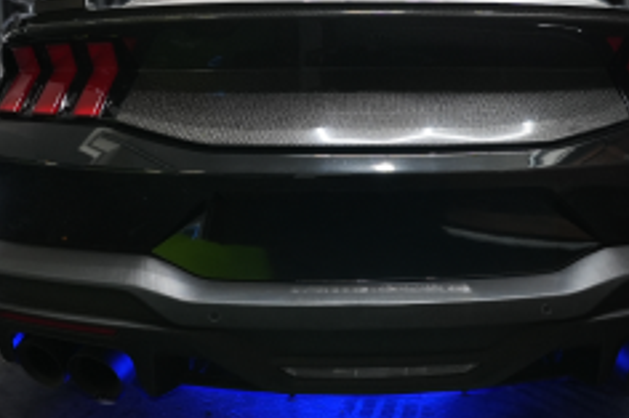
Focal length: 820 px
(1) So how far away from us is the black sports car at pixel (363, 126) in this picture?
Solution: 1.81 meters
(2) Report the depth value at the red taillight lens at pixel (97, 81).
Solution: 1.92 meters
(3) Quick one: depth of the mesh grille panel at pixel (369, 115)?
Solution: 1.82 meters
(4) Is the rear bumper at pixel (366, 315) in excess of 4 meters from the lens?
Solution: no
